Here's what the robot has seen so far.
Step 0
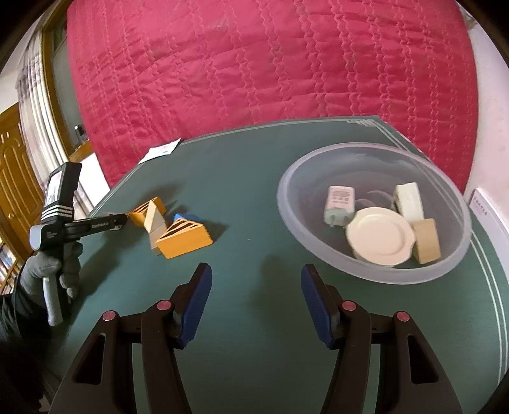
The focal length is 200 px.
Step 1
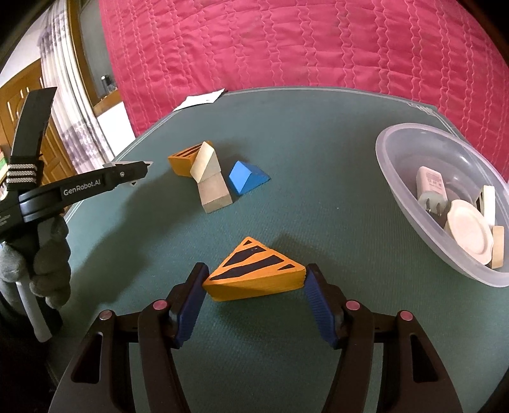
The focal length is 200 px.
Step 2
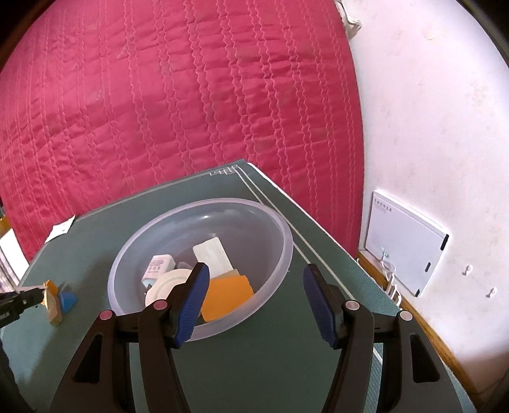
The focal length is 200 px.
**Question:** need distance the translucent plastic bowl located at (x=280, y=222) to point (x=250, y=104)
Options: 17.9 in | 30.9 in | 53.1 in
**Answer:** 17.9 in

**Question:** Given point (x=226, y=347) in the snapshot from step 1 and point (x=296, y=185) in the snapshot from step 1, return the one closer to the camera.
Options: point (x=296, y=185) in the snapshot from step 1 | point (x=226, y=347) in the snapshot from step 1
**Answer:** point (x=226, y=347) in the snapshot from step 1

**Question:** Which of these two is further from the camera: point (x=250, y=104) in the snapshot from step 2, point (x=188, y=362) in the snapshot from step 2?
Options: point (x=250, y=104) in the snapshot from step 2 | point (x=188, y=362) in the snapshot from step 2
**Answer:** point (x=250, y=104) in the snapshot from step 2

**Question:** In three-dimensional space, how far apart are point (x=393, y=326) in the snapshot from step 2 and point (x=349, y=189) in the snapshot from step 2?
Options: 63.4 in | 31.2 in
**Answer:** 31.2 in

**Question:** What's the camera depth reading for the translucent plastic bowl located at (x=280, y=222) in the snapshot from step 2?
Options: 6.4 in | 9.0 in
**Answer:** 9.0 in

